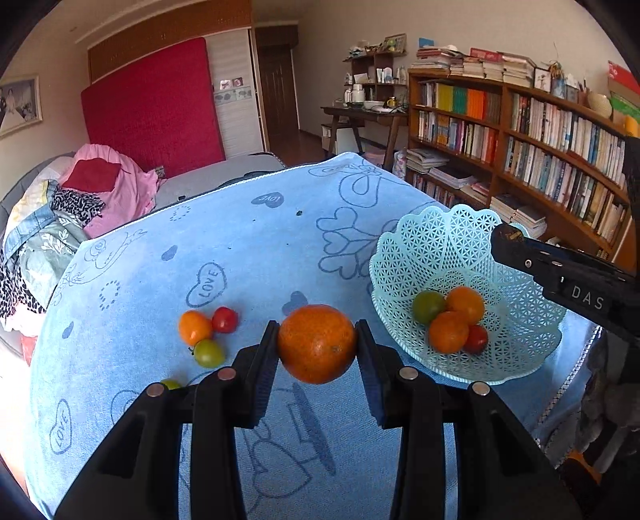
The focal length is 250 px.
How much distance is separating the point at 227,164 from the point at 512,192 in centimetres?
220.5

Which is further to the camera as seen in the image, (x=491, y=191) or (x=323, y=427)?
(x=491, y=191)

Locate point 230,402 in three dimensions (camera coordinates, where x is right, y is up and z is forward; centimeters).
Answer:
(-2.7, -4.3, 6.5)

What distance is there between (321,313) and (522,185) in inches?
54.53

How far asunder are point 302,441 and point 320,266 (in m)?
0.208

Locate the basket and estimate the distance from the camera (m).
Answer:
[448,244], 0.276 m

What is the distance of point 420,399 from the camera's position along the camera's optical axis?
0.061 metres

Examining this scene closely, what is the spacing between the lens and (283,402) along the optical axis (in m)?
0.186

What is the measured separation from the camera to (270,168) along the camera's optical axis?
1704mm

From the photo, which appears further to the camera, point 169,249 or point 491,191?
point 491,191

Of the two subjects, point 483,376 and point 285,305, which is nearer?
point 483,376

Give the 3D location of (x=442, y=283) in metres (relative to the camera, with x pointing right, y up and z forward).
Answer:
(0.144, -0.023, 0.258)

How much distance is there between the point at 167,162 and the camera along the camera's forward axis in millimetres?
2395

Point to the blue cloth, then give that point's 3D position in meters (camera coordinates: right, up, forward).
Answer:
(248, 248), at (-0.102, 0.023, 0.353)

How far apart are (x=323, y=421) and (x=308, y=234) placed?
261mm

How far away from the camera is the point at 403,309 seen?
0.770 ft

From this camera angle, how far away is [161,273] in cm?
32.2

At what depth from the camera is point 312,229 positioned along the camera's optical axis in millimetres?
374

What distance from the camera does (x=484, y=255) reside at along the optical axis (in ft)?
0.843
